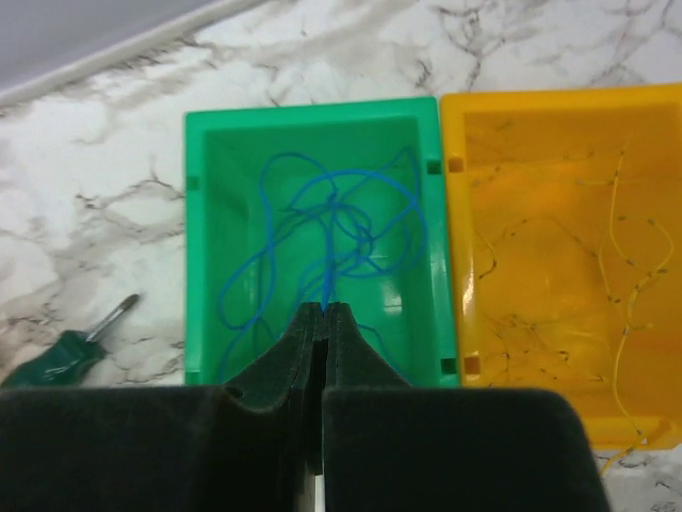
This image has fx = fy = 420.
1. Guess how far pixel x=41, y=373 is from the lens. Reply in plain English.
It's 23.9 centimetres away.
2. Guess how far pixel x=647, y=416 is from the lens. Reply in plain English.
It's 20.8 centimetres away.
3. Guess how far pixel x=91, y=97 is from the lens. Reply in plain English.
It's 28.8 centimetres away.
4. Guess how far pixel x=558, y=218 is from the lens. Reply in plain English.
It's 26.0 centimetres away.
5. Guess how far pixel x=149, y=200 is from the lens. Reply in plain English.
It's 27.7 centimetres away.
